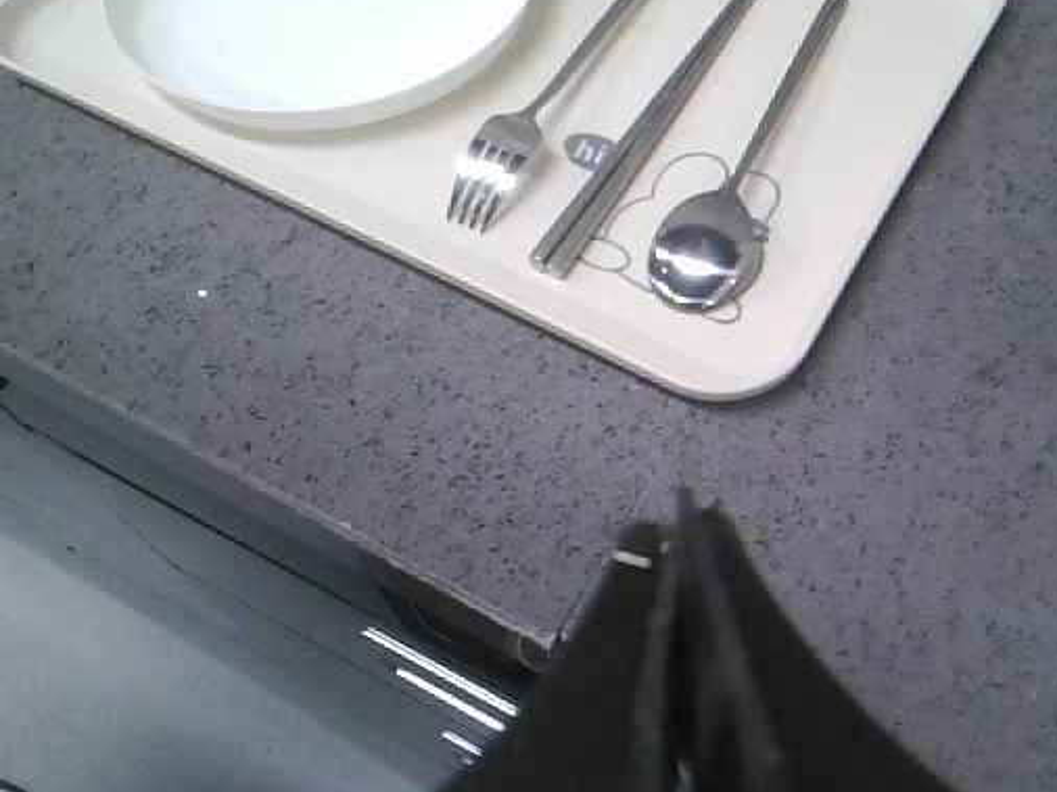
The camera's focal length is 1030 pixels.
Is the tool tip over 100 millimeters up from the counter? Yes.
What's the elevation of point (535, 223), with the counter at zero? Measured up from the counter, point (535, 223) is at 0 millimeters.
